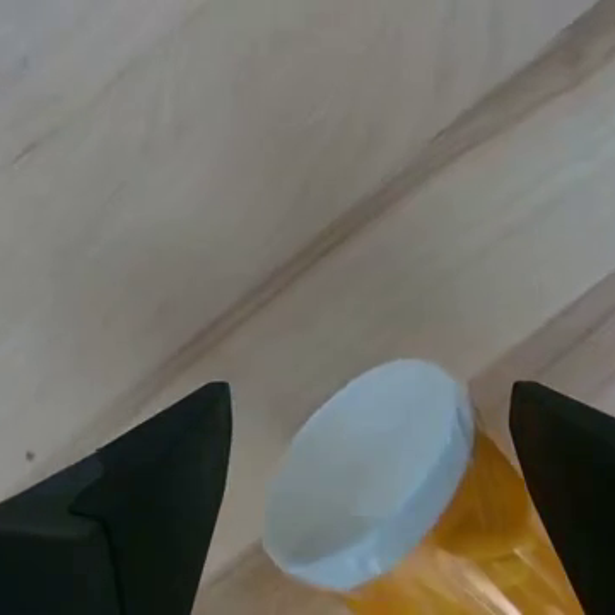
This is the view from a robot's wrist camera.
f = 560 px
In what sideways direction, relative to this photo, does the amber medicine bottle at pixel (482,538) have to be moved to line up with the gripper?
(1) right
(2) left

2

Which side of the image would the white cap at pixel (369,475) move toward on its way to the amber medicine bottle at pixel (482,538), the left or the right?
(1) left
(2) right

2

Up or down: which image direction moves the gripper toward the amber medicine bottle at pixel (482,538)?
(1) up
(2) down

2

